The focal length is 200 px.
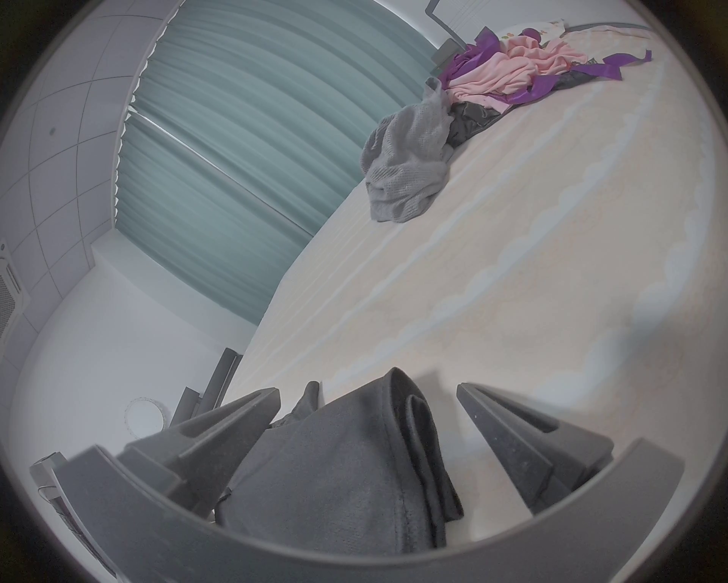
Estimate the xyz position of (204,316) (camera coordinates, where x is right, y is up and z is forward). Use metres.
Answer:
(-1.940, -0.294, 1.982)

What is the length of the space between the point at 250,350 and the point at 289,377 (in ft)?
2.156

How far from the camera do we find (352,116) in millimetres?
1040

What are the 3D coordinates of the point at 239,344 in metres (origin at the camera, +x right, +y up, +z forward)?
(-1.538, -0.647, 2.151)

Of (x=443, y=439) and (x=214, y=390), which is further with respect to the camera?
(x=214, y=390)

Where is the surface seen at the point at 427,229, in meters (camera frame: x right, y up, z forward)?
(0.066, 0.064, 0.192)

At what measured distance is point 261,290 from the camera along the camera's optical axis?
2.034m

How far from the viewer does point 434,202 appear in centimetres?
21.2

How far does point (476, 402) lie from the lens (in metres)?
0.067

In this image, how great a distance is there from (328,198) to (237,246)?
3.357 ft

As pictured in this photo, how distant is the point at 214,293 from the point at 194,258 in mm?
521

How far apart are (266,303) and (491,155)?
238.0cm

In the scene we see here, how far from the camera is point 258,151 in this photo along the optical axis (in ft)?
3.802

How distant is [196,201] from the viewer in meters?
1.355

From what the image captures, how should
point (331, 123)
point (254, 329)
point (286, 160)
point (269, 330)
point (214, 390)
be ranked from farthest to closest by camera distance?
point (254, 329), point (214, 390), point (286, 160), point (331, 123), point (269, 330)

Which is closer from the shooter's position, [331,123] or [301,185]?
[331,123]

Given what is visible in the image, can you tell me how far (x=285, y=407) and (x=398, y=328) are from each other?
197mm

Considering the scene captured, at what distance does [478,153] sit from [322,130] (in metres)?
1.369

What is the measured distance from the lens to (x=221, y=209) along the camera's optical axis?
4.692 feet

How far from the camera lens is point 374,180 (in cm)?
23.7

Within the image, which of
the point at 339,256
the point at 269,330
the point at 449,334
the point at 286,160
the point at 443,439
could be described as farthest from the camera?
the point at 286,160

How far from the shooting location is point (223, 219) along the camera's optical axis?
149.0 cm

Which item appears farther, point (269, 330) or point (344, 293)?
point (269, 330)
